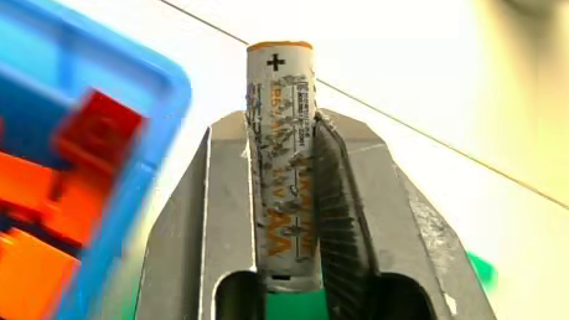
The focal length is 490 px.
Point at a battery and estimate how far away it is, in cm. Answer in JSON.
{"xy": [279, 94], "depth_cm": 9.1}
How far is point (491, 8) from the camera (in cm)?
39.3
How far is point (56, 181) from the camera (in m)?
0.20
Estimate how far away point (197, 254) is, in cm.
6.1
